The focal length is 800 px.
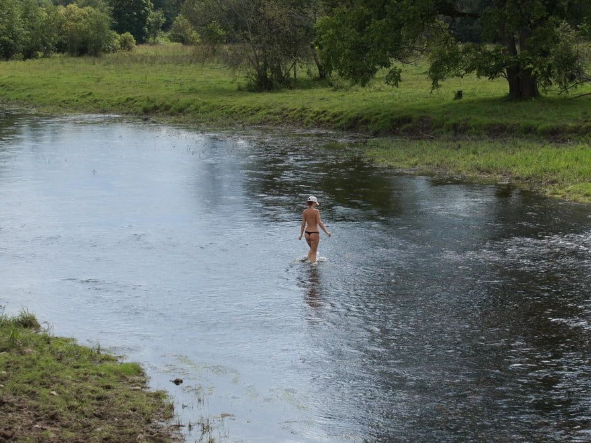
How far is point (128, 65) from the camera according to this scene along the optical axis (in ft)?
225

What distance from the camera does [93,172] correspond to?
97.2ft

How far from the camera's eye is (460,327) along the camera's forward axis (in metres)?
12.8

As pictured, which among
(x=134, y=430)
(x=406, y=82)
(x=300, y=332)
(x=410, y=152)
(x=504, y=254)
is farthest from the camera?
(x=406, y=82)

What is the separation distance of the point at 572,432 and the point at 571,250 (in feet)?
29.1

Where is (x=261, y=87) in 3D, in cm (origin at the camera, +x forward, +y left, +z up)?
(5182, 224, 872)

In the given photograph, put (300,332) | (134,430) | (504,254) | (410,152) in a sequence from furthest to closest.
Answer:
(410,152) → (504,254) → (300,332) → (134,430)

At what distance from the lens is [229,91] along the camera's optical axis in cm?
5206

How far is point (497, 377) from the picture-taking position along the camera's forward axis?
35.4 ft

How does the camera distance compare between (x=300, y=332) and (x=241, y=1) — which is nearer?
(x=300, y=332)

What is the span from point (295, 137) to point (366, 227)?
60.9 feet

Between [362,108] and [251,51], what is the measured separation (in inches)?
551

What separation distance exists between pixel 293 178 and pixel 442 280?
41.6ft

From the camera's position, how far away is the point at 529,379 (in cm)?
1071

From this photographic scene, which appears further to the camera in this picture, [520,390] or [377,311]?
[377,311]

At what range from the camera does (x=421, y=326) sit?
42.3ft

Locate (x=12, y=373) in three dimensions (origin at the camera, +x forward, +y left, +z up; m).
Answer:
(10.23, 3.62, -1.94)

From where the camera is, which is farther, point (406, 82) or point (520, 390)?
point (406, 82)

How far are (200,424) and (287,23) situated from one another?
44.6 m

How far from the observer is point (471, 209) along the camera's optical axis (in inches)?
859

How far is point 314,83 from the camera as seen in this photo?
53613mm

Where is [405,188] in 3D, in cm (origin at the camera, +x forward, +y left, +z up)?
(2538, -351, 107)

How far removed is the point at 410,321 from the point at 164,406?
482 centimetres
